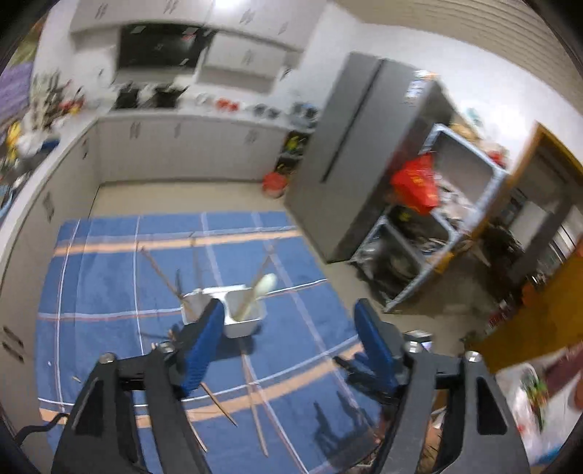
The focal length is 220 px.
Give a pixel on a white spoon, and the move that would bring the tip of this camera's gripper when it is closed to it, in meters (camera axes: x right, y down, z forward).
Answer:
[260, 288], offset (-0.059, 0.055, 0.306)

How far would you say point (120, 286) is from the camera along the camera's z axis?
0.406 m

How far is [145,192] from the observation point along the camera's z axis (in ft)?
5.915

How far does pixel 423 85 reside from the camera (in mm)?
981

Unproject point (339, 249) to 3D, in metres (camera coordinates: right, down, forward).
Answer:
(0.420, 0.061, 1.903)

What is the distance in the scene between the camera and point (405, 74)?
1067 mm

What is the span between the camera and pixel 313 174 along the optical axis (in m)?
2.014

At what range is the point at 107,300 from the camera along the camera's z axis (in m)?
0.365

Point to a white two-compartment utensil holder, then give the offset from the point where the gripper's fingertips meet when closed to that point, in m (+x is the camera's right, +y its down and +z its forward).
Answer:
[233, 310], offset (-0.115, 0.100, 0.297)

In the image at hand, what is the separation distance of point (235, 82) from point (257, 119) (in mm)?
573

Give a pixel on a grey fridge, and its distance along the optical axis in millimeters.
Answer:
(349,175), 1654 millimeters

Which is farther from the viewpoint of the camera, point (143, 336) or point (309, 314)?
point (309, 314)

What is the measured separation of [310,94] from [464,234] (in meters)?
2.492

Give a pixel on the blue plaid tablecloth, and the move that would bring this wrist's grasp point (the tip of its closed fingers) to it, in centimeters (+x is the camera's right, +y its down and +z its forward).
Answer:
(102, 284), offset (-44.4, 6.4, 25.2)

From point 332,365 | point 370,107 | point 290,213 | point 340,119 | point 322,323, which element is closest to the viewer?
point 332,365

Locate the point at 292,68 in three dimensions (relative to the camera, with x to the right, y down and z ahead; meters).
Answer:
(0.026, -2.139, 2.141)

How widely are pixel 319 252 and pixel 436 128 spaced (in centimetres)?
147.2

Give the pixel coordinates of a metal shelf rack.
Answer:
(437, 226)

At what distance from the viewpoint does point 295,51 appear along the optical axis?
1.745 metres

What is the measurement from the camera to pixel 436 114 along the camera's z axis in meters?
1.159

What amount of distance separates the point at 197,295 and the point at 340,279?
1638mm

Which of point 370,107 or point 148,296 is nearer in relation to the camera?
point 148,296
